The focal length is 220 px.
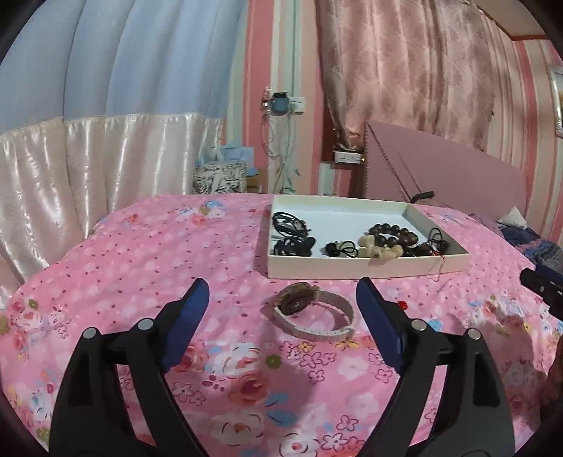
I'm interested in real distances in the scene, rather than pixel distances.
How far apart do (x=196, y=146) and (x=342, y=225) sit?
1.693 ft

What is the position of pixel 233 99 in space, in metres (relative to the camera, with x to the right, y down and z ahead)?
(-0.258, -0.679, 1.027)

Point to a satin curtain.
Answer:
[88, 165]

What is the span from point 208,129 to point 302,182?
1.985 ft

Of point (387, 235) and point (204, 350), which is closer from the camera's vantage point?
point (204, 350)

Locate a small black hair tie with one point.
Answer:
(340,248)

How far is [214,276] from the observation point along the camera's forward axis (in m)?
0.256

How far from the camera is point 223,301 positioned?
22.0cm

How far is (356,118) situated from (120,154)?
1123mm

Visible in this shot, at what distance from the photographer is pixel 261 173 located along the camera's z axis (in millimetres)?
1061

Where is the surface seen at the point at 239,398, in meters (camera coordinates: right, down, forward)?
(-0.030, 0.129, 0.121)

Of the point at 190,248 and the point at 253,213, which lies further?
the point at 253,213

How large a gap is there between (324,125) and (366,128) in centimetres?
22.9

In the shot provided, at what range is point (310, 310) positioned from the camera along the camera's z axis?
21.4cm

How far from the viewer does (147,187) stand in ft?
1.809

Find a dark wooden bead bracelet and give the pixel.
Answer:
[392, 235]

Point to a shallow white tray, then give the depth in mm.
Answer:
(366,268), 253 mm

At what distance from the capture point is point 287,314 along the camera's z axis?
204mm

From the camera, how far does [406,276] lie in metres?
0.263

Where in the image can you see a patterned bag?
(218, 178)

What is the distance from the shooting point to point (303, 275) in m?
0.258

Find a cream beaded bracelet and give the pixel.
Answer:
[380,251]

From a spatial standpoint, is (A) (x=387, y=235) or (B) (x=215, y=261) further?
(A) (x=387, y=235)
